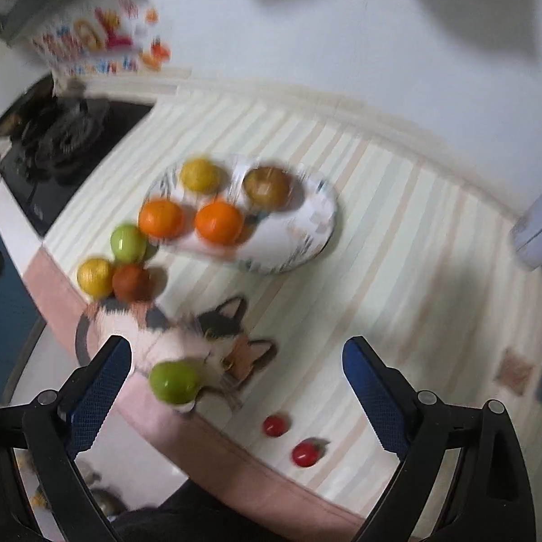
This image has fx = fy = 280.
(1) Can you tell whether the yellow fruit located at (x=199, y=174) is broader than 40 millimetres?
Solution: Yes.
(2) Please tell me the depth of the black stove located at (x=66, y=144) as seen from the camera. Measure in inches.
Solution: About 22.4 inches.
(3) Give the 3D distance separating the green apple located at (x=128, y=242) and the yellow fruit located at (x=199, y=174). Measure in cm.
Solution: About 13.3 centimetres.
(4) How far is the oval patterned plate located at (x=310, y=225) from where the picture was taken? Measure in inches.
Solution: About 13.5 inches.
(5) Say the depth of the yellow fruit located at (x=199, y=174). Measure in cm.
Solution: About 36.0 centimetres.
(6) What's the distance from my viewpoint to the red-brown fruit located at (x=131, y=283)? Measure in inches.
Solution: About 13.1 inches.
